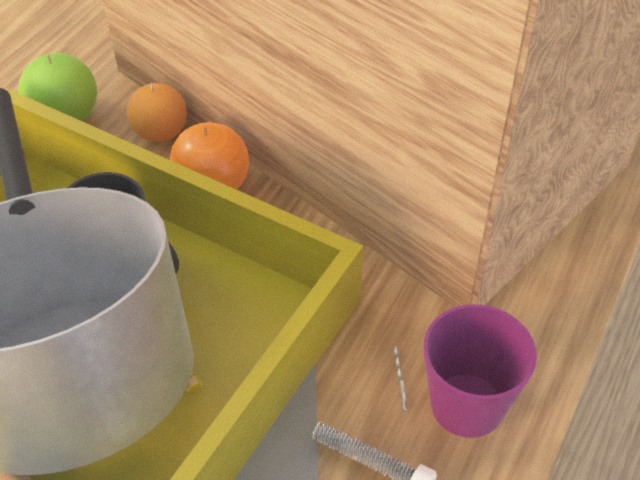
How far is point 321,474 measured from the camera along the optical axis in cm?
73.3

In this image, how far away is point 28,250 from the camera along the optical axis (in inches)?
30.38

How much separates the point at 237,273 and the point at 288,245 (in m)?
0.068

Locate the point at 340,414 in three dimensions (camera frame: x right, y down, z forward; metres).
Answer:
(0.017, 0.143, 0.767)

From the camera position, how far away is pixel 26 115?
2.967 ft

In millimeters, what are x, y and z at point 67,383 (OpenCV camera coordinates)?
(-166, 94, 614)

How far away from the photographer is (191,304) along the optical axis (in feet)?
2.742

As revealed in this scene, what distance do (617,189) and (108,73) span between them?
561mm

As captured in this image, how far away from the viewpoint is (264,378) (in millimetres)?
702

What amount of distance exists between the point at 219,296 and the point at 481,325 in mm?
240

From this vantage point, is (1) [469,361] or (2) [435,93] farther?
(1) [469,361]

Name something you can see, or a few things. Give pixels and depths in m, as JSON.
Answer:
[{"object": "cup", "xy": [476, 366], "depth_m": 0.777}]

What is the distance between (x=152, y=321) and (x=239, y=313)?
18.7 cm

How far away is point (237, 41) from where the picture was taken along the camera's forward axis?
2.750ft

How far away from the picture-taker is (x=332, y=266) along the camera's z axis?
0.771m

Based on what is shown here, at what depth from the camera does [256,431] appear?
0.730 metres

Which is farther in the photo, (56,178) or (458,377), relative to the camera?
(56,178)

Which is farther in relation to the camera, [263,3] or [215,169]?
[215,169]
